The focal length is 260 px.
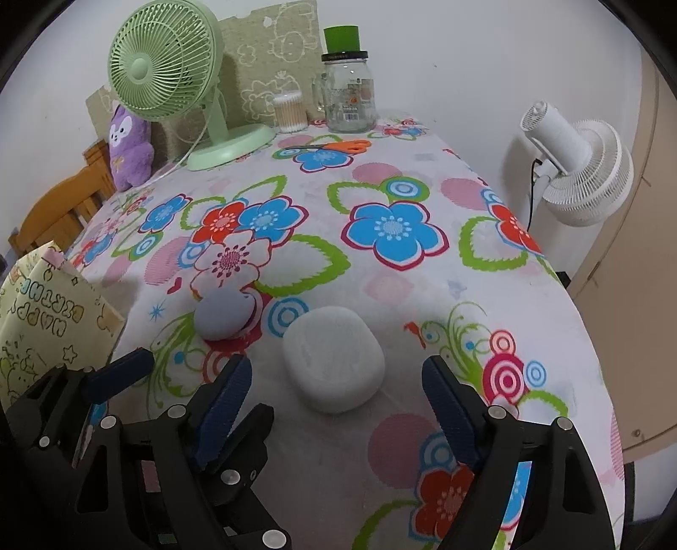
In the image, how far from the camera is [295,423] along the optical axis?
114 mm

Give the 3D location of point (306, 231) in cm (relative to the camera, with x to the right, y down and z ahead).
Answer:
(-2.4, -4.7, 20.5)

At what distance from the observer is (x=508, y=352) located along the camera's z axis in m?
0.121

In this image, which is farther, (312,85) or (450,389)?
(312,85)

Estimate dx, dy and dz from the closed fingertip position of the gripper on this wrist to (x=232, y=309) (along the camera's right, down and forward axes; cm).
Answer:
(-6.4, -2.5, 2.1)

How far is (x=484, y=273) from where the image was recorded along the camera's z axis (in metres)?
0.158

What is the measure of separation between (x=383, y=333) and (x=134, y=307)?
20.5 cm

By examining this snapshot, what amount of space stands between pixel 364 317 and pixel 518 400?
10.0 cm

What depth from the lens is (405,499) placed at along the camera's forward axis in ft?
0.277

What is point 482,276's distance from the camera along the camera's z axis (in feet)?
0.514

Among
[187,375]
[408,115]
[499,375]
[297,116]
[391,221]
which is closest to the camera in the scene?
[499,375]

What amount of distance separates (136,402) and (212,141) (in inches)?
16.91

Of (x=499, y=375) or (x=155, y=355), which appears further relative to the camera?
(x=155, y=355)

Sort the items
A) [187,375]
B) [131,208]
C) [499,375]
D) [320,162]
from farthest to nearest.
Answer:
[131,208] > [320,162] > [187,375] > [499,375]

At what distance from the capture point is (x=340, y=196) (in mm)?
233

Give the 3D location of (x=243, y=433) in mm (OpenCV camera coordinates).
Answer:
(-38, 58, 90)

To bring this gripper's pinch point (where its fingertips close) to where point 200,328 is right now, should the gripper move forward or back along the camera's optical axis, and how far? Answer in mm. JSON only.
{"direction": "forward", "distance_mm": 19}

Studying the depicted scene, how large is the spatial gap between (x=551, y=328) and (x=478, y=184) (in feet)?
0.584

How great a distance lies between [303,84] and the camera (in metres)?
0.396

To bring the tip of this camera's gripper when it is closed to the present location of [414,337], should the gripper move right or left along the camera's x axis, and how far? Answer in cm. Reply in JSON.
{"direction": "right", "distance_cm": 4.1}

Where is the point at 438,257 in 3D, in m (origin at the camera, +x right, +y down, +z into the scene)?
(0.071, -0.023, 0.172)

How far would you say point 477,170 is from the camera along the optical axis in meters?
0.548

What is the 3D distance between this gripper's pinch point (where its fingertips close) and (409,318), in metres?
0.048

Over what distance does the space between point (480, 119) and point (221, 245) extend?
0.610 m

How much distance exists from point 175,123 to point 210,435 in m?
0.629

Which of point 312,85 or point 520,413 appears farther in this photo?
point 312,85

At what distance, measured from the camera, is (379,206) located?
0.217m
